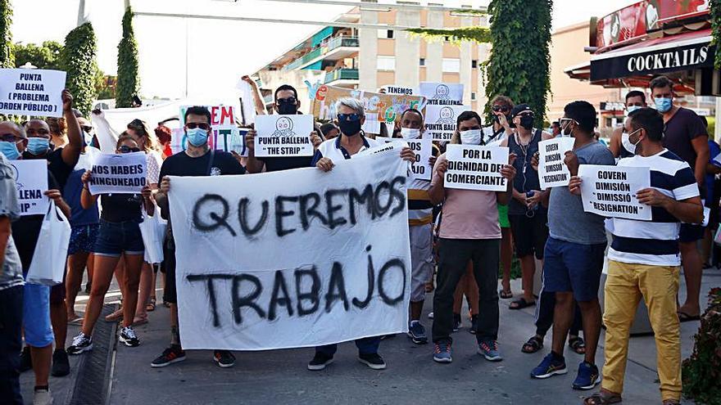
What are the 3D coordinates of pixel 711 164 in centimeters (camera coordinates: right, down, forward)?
(331, -36, 775)

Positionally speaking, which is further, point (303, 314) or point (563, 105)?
point (563, 105)

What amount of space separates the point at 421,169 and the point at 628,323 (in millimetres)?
2424

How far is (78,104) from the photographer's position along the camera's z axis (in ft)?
73.3

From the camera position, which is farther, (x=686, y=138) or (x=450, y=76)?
(x=450, y=76)

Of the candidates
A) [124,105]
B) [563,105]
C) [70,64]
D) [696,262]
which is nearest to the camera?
[696,262]

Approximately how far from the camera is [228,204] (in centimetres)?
620

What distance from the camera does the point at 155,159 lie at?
771 centimetres

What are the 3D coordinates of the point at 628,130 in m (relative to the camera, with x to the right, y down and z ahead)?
(1.73, -0.46, 5.29)

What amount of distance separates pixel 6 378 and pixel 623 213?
146 inches

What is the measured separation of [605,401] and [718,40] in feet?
9.21

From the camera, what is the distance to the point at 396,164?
252 inches

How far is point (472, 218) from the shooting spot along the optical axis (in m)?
6.38

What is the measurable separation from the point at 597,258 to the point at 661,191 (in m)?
0.92

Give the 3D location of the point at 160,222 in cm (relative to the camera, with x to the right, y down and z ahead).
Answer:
(-196, 20, 807)

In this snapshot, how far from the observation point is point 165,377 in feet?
19.8

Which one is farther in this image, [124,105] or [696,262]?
[124,105]

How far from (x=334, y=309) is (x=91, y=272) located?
11.4 ft

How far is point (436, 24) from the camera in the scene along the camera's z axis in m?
59.3

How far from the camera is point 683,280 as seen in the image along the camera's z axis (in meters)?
9.09

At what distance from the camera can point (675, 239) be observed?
5.10 meters

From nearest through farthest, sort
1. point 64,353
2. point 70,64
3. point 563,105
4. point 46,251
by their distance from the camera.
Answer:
point 46,251, point 64,353, point 70,64, point 563,105

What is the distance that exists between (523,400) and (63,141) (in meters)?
4.51
